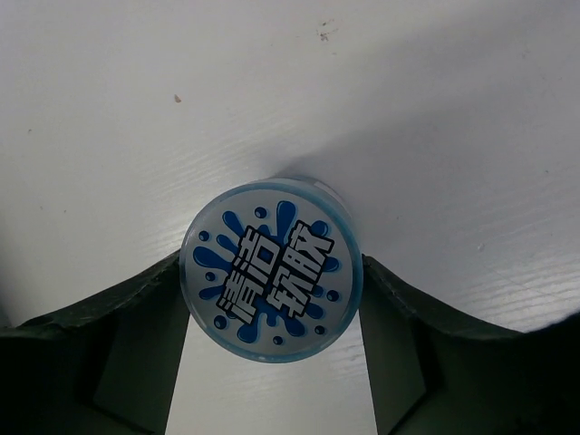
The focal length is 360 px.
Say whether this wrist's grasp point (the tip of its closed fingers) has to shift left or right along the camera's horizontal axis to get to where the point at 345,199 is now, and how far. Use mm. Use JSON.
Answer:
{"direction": "right", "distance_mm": 35}

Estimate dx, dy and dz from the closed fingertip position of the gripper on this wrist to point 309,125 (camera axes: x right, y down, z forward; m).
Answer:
(0.016, -0.065, 0.030)

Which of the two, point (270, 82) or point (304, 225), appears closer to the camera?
point (304, 225)

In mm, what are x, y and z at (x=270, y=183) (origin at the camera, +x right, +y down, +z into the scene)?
(-7, -12, 119)

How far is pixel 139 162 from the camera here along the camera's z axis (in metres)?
0.197

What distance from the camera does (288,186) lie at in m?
0.118

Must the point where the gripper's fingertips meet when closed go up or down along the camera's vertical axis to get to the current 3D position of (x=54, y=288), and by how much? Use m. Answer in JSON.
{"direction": "down", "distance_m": 0.026}

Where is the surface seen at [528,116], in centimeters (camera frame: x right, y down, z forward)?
(11.2, -4.9, 16.4)

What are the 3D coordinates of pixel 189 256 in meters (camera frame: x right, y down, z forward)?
(-0.036, 0.013, 0.127)

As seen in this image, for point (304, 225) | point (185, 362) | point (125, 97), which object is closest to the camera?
point (185, 362)

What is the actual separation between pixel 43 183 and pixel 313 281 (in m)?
0.182

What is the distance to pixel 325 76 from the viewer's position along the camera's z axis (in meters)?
0.175

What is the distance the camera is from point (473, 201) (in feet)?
0.573

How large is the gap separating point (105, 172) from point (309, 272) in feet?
0.474

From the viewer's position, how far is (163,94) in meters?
0.188

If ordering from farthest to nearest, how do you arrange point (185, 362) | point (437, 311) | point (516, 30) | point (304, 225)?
point (516, 30) > point (304, 225) > point (437, 311) > point (185, 362)

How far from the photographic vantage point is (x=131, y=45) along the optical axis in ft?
0.610

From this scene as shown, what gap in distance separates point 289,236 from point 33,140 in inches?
7.01

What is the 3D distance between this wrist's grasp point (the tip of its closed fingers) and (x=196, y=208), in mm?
69

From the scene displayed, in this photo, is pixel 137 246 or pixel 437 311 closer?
pixel 437 311

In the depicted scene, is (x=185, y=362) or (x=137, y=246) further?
(x=137, y=246)

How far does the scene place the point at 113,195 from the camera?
20.2cm

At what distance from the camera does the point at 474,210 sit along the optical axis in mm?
175

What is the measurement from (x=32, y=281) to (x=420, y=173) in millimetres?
239

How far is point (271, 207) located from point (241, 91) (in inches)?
3.54

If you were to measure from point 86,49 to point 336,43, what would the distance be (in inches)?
5.27

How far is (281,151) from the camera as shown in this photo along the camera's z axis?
184 millimetres
